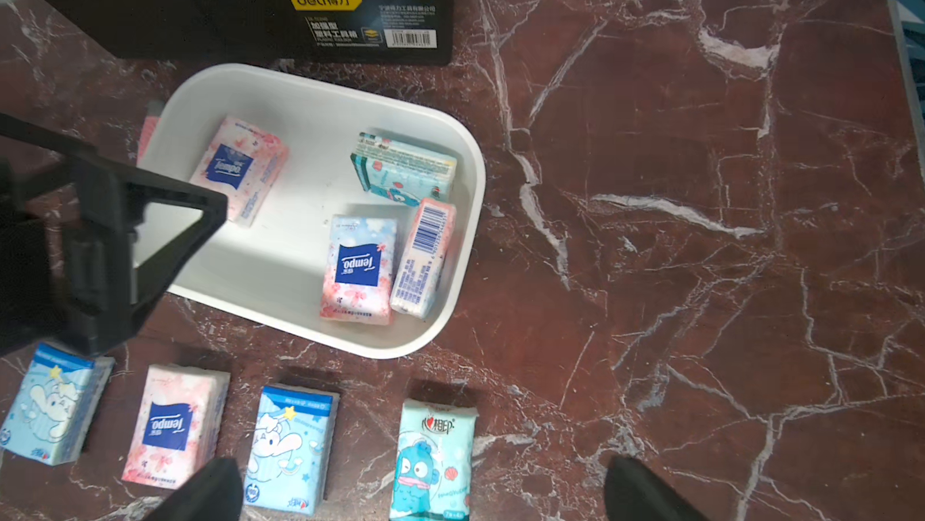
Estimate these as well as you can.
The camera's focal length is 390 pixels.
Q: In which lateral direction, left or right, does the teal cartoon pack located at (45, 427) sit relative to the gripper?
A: Left
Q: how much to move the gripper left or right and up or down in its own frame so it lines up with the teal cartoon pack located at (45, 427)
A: 27.9 cm to the left / 14.5 cm down
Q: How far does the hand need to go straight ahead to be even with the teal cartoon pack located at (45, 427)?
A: 13.8 cm
